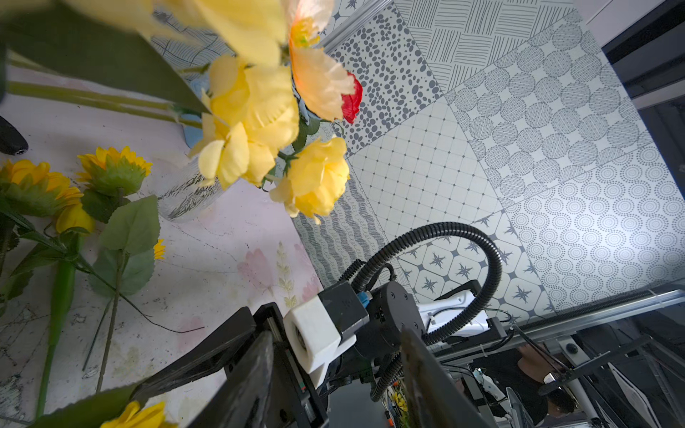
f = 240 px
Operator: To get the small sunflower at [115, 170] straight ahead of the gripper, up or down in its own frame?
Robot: Move down.
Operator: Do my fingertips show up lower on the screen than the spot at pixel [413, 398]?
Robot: No.
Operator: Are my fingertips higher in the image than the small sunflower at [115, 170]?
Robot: No.
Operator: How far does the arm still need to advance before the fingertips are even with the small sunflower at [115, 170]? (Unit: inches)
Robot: Something like 10.9 inches.
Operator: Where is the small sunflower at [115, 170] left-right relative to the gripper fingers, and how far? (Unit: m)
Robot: 0.326 metres to the left, more or less.
